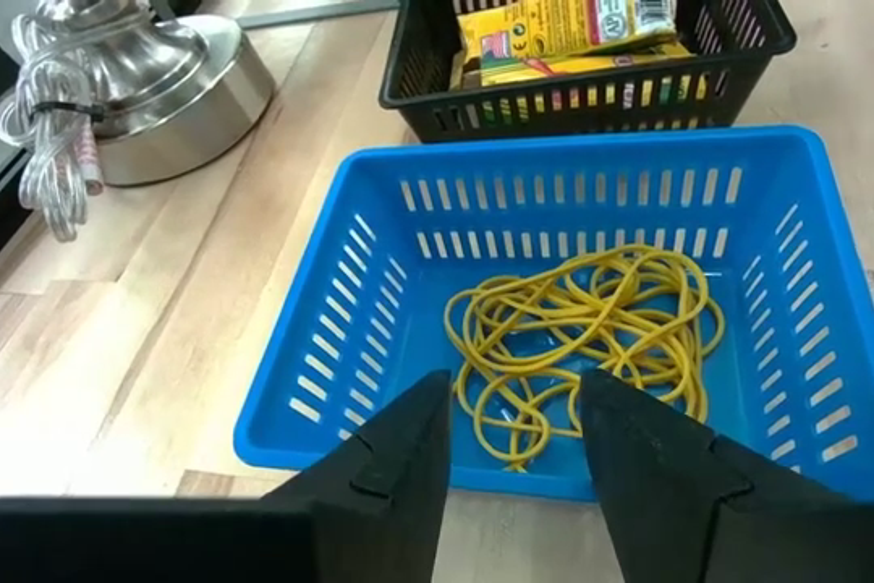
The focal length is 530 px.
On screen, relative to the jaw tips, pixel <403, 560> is lower.
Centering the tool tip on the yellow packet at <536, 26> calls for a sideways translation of 0.7 in right.
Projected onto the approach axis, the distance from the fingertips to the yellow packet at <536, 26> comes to 6.3 in.
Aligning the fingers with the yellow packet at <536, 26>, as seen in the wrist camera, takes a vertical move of 3.5 in up.
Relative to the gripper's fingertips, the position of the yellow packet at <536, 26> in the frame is higher.
